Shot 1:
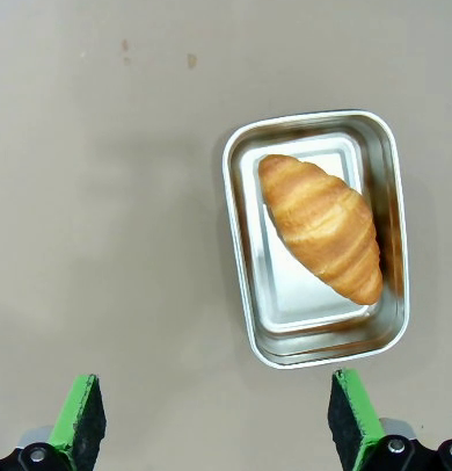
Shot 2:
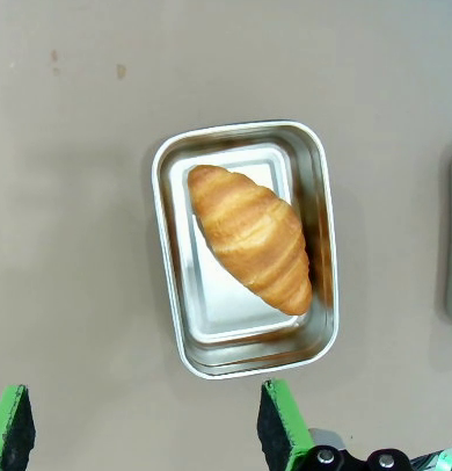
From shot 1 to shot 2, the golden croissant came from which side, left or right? right
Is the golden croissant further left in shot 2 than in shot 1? yes
